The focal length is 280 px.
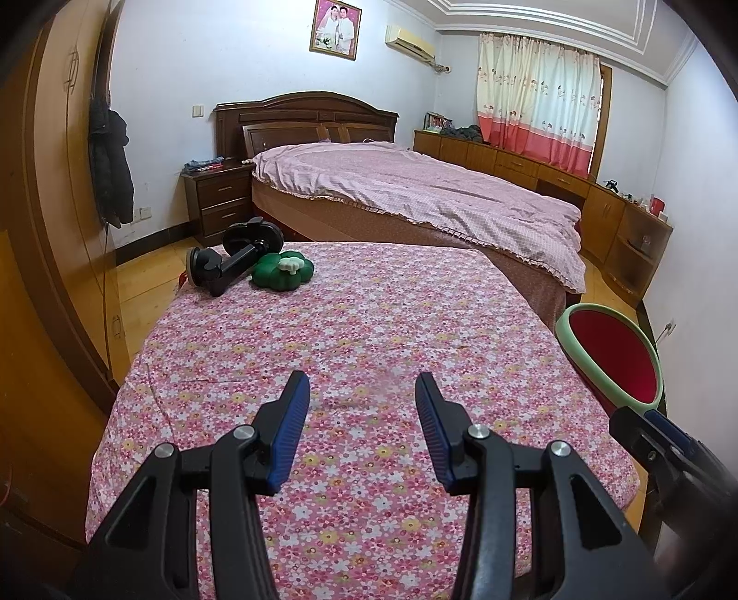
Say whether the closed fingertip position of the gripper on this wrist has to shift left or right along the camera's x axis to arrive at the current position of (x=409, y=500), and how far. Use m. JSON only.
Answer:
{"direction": "right", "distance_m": 0.034}

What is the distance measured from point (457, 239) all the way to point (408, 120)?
2.955 m

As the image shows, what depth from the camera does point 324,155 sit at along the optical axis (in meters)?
1.808

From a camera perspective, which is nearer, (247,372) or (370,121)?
(247,372)

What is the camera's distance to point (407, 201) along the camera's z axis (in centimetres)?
113.0

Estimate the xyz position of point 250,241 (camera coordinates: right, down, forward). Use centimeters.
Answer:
(-19.0, -10.5, 43.5)

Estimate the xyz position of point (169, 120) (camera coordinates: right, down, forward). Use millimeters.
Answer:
(-1321, -1249, 1261)

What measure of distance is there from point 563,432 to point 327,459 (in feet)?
0.796

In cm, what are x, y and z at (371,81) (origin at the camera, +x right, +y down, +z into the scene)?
(5.8, -236.1, 230.5)

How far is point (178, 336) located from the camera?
29.6 centimetres

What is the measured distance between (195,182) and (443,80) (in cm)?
348.1

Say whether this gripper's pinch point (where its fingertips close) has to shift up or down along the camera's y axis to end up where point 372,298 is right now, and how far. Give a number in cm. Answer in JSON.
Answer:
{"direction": "up", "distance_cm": 4.4}

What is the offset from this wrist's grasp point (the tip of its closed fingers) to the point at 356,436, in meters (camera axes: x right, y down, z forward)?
(-0.007, 0.079, 0.097)

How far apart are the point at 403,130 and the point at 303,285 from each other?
345.0 centimetres

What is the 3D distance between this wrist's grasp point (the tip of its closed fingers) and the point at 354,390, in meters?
0.147

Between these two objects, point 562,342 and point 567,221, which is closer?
point 562,342

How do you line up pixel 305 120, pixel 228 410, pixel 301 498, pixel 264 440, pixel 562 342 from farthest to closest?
pixel 305 120
pixel 562 342
pixel 228 410
pixel 301 498
pixel 264 440

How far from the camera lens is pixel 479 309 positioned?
1.296 ft

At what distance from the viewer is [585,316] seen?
16.14 inches

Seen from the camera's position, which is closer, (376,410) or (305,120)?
(376,410)

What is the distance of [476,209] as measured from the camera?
3.520 feet

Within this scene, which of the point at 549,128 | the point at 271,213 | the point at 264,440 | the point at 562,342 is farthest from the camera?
the point at 549,128

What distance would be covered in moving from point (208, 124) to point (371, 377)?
2.152 meters

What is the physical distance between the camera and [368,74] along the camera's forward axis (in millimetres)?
2237

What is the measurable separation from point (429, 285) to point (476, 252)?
8.28 inches

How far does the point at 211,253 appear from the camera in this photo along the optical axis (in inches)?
14.83

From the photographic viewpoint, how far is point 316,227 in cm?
143.2
